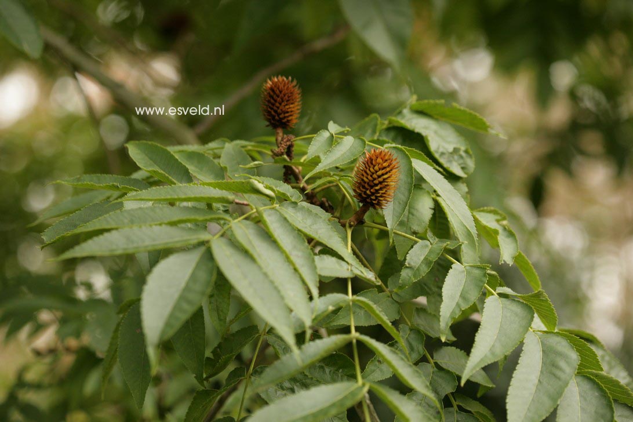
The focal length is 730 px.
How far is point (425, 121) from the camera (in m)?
0.458
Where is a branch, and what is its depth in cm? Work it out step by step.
Pixel: (116, 87)
Edges: (40, 31), (195, 144)
Size in the image = √((195 - 40)² + (144 - 31)²) = 192 px
True size ≈ 17.8 cm
Distance from the camera = focal length × true size / size in the image = 730 × 17.8 / 192 = 67.7 cm
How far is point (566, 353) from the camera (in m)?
0.372
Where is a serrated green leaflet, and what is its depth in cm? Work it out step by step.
Pixel: (151, 218)
Edges: (70, 233), (227, 214)
Size in the image = √((227 - 70)² + (233 - 214)²) = 158 px
True size ≈ 7.6 cm
Distance from the camera = focal length × true size / size in the image = 730 × 7.6 / 158 = 35.1 cm
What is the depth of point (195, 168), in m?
0.431
